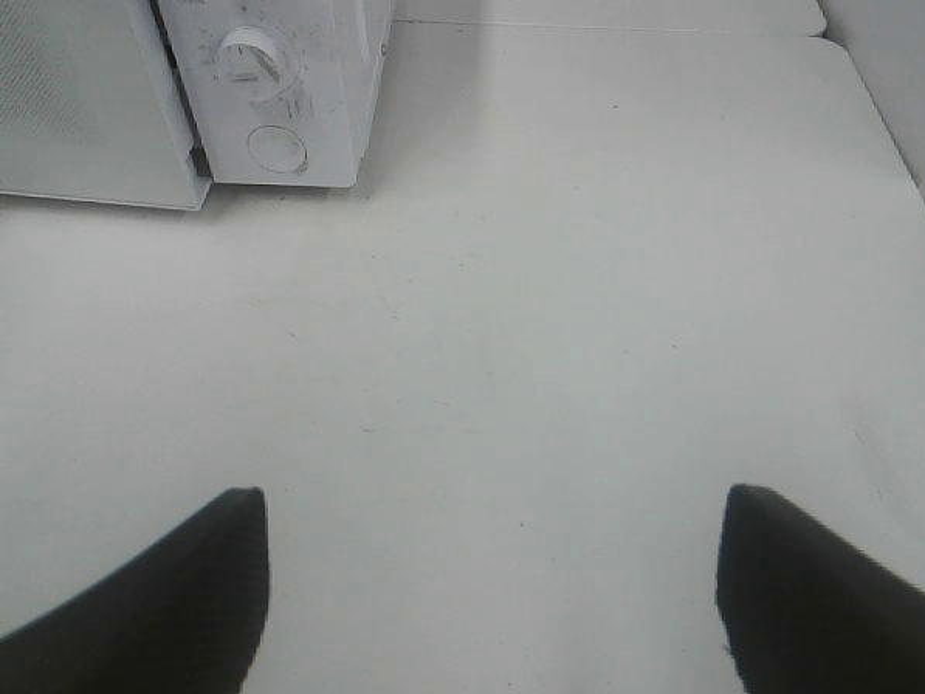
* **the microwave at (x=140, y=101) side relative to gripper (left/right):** left
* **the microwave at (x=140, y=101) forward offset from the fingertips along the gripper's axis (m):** 0.39
